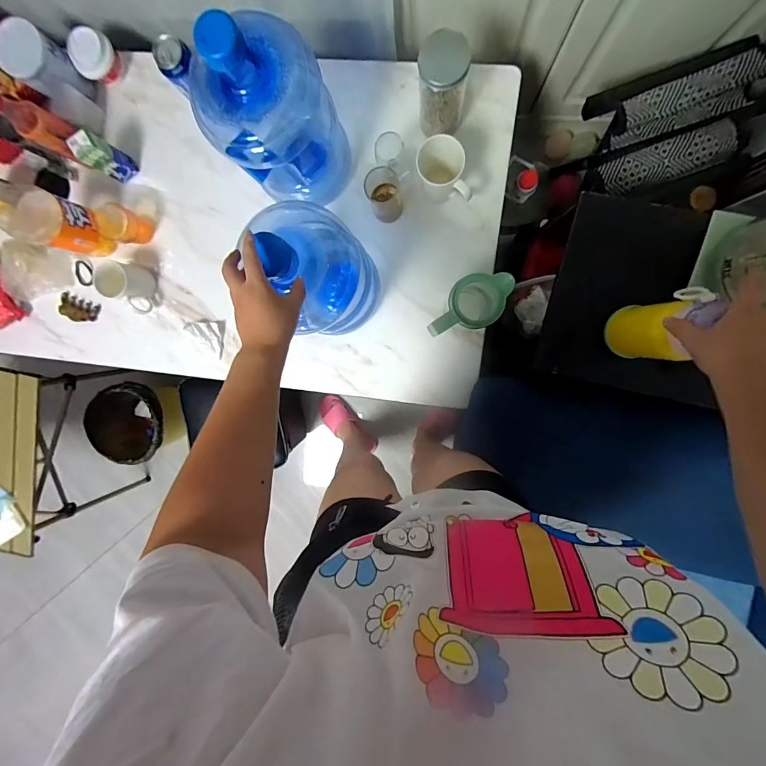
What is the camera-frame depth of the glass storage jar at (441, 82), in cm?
67.8
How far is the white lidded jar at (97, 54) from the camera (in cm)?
76.6
